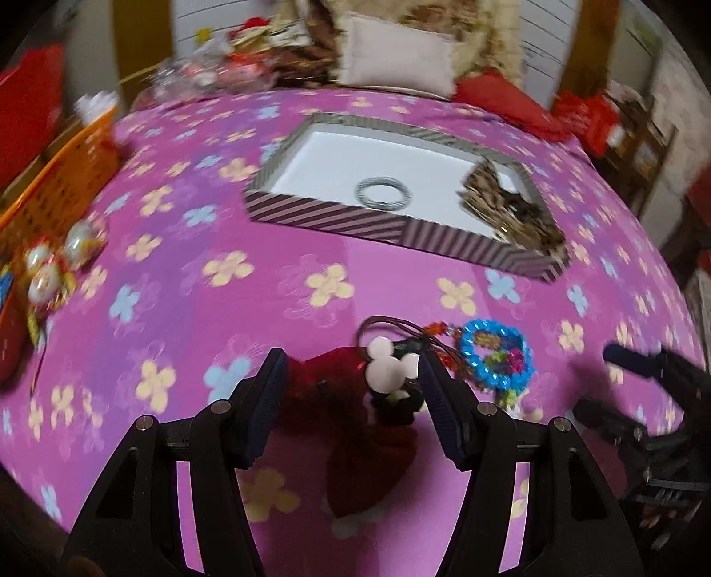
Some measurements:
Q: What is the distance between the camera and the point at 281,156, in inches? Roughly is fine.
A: The depth is 11 inches.
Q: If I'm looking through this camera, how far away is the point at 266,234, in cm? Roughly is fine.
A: The point at 266,234 sits about 24 centimeters away.
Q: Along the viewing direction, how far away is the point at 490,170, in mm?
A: 252 millimeters or so.
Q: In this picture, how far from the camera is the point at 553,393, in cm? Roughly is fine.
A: 17 centimeters, roughly.
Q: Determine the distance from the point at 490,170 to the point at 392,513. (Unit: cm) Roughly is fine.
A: About 32 centimeters, straight-line.
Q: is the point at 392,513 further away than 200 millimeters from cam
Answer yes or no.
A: No.
